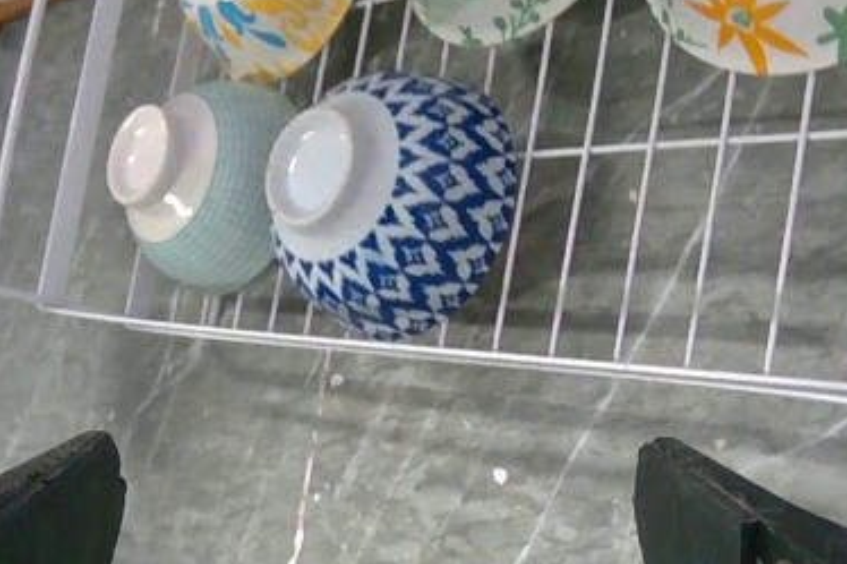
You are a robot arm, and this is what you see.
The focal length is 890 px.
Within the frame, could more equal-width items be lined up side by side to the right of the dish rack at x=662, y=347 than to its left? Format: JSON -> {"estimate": "no"}
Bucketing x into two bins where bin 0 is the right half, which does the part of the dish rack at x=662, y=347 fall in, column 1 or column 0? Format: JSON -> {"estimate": "column 0"}
